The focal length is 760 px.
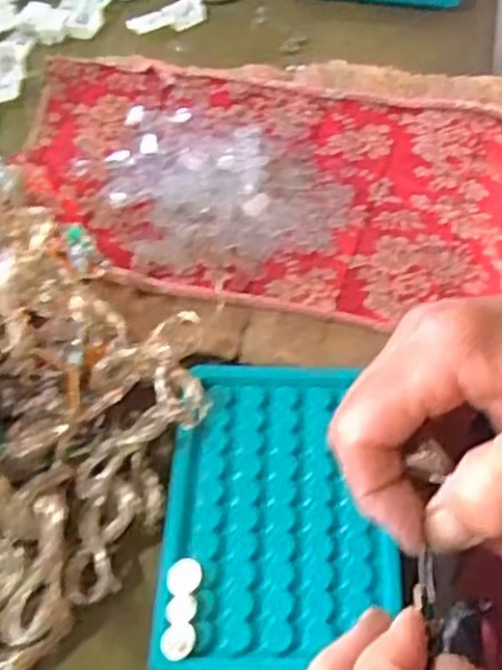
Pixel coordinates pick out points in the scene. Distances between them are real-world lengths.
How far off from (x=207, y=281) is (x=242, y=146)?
102mm

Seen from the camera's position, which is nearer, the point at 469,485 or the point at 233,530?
the point at 469,485

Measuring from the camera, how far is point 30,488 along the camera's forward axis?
0.336 metres

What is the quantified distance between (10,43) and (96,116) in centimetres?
10.3

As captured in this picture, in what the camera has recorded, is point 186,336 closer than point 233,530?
No

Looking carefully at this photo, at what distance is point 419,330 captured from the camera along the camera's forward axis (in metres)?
0.252

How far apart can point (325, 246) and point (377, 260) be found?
30 millimetres

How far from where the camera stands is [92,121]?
1.572 ft

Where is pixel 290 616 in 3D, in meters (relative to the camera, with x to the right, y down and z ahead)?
(0.016, 0.110, 0.313)

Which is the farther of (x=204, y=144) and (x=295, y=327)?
(x=204, y=144)

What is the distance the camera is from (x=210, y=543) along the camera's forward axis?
1.079ft

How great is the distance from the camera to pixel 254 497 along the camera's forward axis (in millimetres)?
339

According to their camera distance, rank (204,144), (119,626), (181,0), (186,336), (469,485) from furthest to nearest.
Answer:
(181,0) > (204,144) > (186,336) > (119,626) > (469,485)

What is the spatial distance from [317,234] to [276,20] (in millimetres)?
218

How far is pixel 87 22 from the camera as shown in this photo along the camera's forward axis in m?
0.548

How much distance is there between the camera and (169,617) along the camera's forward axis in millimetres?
309

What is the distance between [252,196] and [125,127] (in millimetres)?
104

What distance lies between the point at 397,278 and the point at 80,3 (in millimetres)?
335

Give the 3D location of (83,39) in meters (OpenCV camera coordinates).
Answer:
(-0.121, -0.214, 0.543)

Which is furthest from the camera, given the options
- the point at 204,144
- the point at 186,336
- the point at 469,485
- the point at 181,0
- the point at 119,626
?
the point at 181,0

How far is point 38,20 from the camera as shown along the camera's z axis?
1.779 feet

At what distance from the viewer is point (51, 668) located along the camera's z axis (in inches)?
12.59

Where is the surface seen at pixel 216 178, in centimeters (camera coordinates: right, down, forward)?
(-2.0, -9.2, 44.4)
